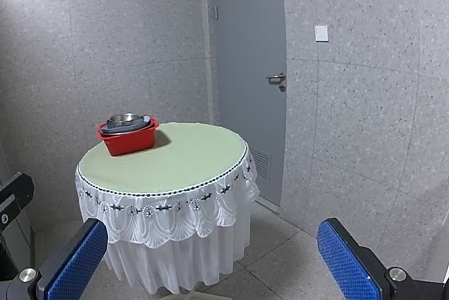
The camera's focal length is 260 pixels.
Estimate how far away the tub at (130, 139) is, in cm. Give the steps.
Physical span ~ 20.0 cm
Edges: (99, 138), (157, 126)
Span in pixels = sqrt((157 - 99)**2 + (138 - 126)**2) = 59 px
Distance = focal length * physical span / span in pixels = 260 * 20.0 / 59 = 88.1 cm
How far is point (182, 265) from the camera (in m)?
0.667
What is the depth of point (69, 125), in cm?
185.2
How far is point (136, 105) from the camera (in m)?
2.124
